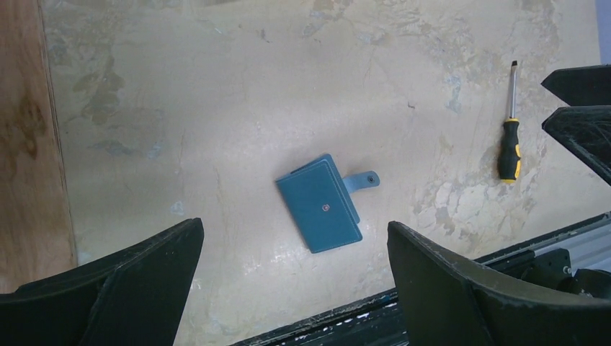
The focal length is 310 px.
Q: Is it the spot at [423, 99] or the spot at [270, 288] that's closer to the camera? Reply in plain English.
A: The spot at [270, 288] is nearer.
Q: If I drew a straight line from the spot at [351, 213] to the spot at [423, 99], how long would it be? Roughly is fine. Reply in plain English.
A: Approximately 22cm.
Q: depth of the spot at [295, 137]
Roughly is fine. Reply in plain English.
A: The depth is 40cm.
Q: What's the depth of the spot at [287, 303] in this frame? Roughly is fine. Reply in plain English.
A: About 40cm from the camera.
